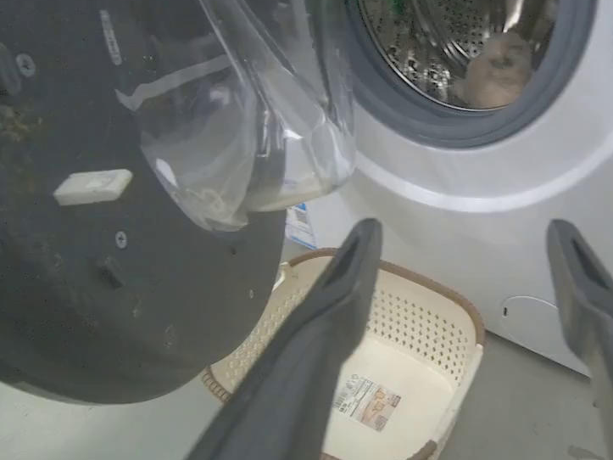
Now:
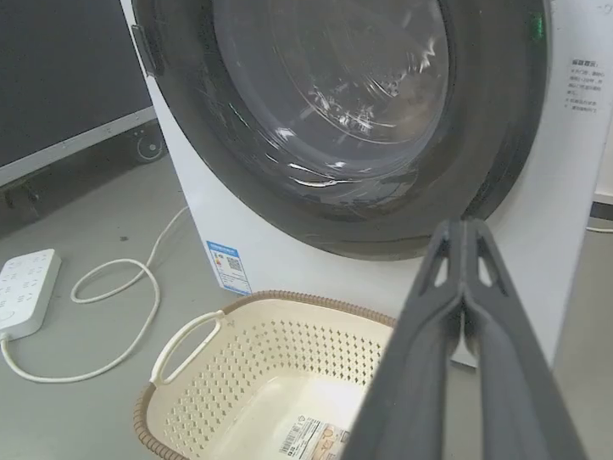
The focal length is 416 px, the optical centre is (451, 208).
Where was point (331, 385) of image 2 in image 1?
[386, 348]
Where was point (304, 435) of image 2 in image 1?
[357, 394]
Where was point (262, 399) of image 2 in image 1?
hidden
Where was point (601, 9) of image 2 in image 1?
out of view
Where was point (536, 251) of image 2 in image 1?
out of view
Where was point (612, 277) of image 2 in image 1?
out of view
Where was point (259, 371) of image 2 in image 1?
hidden
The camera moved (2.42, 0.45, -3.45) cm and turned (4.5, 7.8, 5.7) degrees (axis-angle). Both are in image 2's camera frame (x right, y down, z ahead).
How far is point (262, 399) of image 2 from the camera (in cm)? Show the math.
Match in image 1: hidden, so can't triangulate
Depth ≈ 60.7 cm
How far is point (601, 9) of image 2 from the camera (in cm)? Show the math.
Match in image 1: out of view, so can't triangulate
Depth ≈ 33.6 cm
